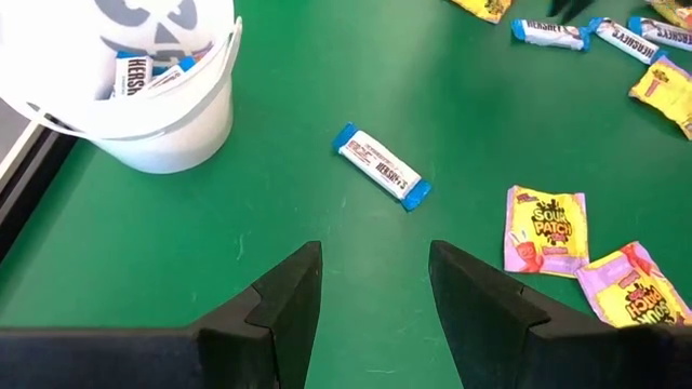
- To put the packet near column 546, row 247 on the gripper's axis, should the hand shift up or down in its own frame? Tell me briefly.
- The gripper should go down.
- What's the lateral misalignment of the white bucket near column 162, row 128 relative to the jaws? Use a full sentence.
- Compared with the fingertips, the white bucket sits off to the side by 4.9 in to the left.
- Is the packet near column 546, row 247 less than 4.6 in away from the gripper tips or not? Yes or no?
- no
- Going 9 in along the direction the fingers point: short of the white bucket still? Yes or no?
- no
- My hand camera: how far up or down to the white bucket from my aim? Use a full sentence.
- From the hand camera's perspective, the white bucket is offset from the gripper centerline by 0.9 in up.
